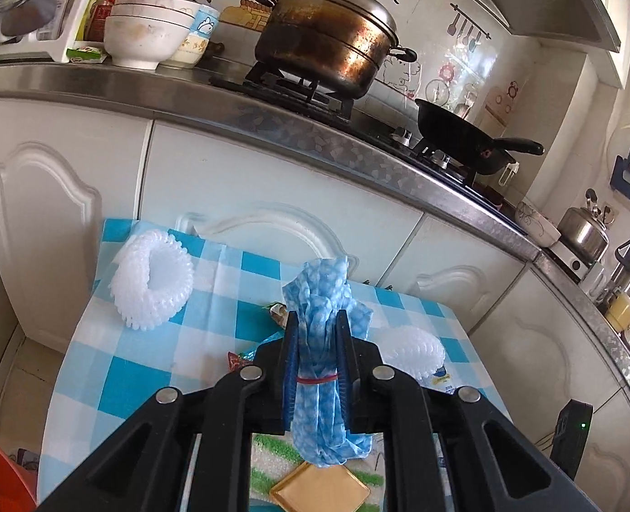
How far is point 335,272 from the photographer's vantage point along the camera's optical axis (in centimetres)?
13.0

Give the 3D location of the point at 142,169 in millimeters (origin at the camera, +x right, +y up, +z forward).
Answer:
(-222, 110, 296)

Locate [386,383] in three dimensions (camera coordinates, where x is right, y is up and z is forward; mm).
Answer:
(20, -37, 72)

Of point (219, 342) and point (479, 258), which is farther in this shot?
point (479, 258)

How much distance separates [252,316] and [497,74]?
1177mm

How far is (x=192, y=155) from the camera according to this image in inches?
11.85

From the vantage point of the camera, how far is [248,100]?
256 millimetres

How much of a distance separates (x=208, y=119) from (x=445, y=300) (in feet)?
1.87

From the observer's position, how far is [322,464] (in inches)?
3.90

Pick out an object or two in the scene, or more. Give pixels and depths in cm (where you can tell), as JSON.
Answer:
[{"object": "blue checked table", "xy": [140, 389], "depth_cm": 17.6}, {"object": "green-striped sponge", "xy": [263, 457], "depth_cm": 15.7}, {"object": "rolled blue-and-white cloth", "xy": [322, 361], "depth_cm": 11.3}, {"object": "black wok", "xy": [463, 135], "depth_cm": 52.9}, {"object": "steamer pot", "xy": [327, 39], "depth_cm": 36.2}, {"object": "yellow square dish", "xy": [322, 498]}]

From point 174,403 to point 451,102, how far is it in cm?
107.8

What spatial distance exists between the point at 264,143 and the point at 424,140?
499mm

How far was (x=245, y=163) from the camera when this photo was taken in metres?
0.32

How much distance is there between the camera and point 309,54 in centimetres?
37.9

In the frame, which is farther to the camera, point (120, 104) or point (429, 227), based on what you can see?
point (429, 227)

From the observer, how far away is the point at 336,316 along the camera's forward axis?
121mm

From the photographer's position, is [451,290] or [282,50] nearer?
[282,50]

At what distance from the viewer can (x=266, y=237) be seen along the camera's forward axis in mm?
391
